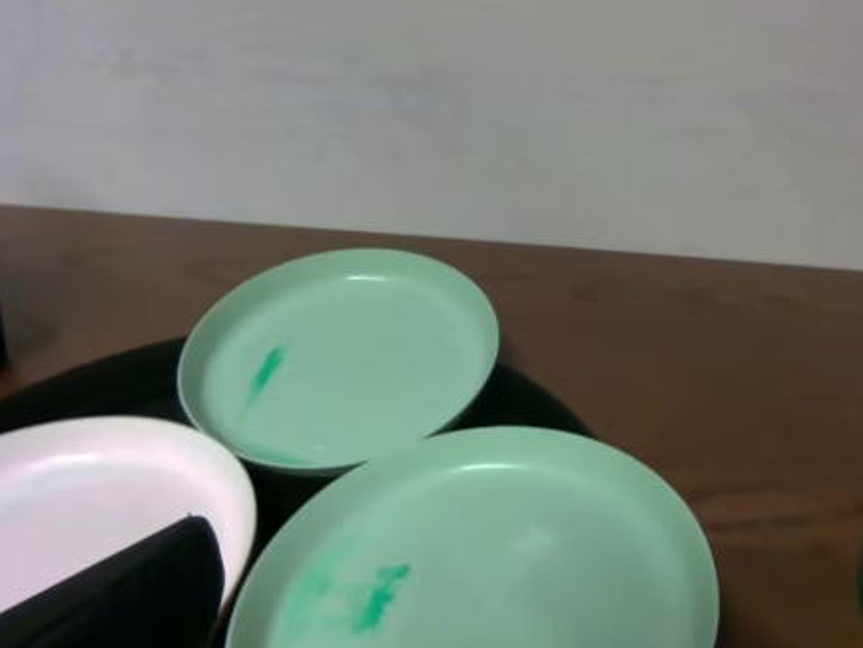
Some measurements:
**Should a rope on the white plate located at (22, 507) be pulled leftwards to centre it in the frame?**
no

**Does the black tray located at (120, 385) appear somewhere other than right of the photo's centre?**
yes

